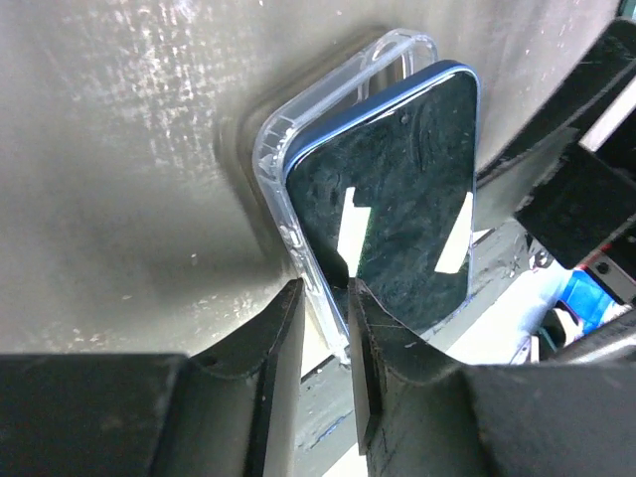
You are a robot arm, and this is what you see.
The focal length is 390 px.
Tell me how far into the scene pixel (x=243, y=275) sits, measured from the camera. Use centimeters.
approximately 13.4 centimeters
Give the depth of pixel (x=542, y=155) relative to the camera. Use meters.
approximately 0.166 meters
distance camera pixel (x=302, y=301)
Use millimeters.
approximately 127 millimeters
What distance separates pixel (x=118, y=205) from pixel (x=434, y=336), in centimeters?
approximately 26.7 centimeters
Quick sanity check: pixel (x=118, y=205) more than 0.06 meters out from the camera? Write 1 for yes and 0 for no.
1
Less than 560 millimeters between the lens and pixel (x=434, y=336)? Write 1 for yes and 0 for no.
1
